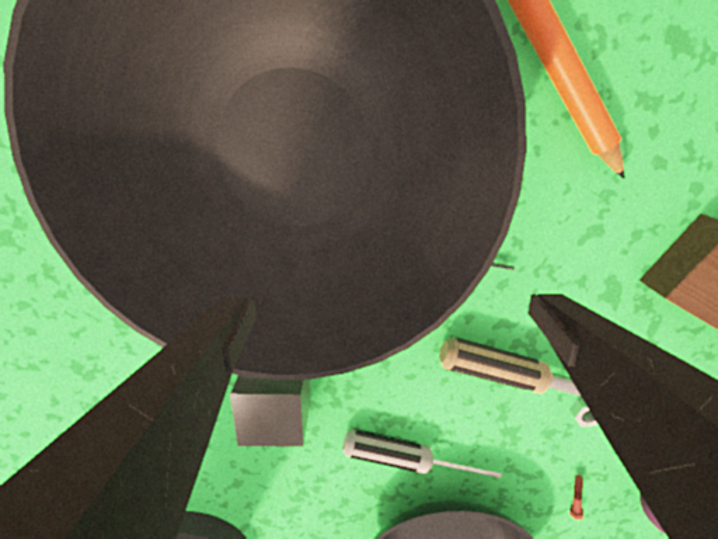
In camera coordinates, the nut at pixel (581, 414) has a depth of 0.261 m.
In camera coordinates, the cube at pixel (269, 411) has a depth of 0.222 m.
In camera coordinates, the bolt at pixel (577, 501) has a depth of 0.296 m.
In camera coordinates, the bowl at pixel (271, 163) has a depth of 0.201 m.
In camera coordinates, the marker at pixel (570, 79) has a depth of 0.178 m.
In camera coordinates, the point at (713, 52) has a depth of 0.185 m.
